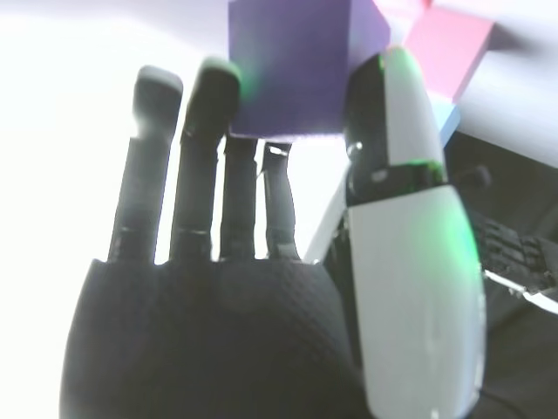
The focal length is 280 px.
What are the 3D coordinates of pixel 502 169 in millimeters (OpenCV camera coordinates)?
(531, -132, 638)

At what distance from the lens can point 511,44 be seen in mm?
231

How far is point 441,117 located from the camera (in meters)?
0.245

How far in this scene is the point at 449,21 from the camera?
22.4 centimetres

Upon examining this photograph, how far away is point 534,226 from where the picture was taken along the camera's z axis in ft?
2.038

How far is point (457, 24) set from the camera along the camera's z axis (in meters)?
0.222

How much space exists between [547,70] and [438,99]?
0.111m

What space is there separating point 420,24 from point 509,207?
603mm

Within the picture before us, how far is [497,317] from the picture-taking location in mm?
662

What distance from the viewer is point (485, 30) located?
0.696 ft

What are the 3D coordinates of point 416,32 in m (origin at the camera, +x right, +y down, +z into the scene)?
(0.122, -0.172, 0.239)

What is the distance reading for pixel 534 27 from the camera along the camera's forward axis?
194mm

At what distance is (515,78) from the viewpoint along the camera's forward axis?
0.285 metres

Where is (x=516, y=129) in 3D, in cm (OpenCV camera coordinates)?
(39.7, -16.0, 44.3)
